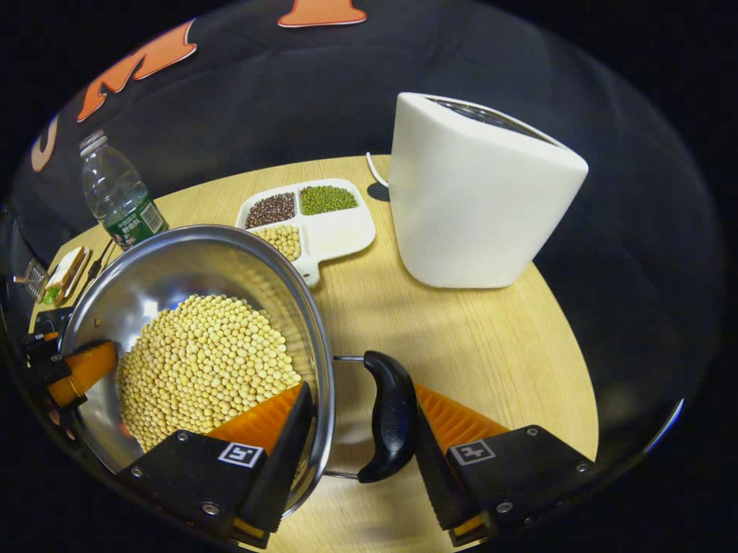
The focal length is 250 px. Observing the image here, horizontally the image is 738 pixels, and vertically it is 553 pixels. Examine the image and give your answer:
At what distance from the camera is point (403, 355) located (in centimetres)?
16.4

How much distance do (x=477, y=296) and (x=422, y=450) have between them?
0.502 ft

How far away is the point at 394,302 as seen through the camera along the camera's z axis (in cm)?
19.3

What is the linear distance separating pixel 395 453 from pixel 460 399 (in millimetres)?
78

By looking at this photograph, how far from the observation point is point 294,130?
354 millimetres

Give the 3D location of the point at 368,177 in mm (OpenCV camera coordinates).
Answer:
(1, -173, 350)

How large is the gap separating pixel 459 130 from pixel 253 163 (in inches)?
16.87

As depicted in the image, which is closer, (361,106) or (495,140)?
(495,140)

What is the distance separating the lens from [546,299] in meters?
0.199

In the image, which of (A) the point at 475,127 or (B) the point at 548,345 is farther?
(B) the point at 548,345

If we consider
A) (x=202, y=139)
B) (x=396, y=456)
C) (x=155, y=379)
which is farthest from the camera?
(x=202, y=139)

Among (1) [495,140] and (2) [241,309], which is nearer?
(1) [495,140]

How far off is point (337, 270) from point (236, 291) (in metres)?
0.090

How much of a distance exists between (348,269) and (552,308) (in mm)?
205

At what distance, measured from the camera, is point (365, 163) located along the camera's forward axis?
38.9cm

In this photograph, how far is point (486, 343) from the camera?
6.70 inches

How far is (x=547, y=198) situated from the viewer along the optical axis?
0.118 meters

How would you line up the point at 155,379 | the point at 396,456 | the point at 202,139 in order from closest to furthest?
the point at 396,456, the point at 155,379, the point at 202,139

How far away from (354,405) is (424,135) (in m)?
0.210

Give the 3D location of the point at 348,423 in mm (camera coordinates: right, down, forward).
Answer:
(-12, 111, 136)

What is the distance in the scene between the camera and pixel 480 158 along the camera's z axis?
10.6 centimetres

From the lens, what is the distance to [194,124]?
0.905 ft

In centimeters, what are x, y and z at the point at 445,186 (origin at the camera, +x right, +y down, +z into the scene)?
(4.5, -6.0, 13.0)
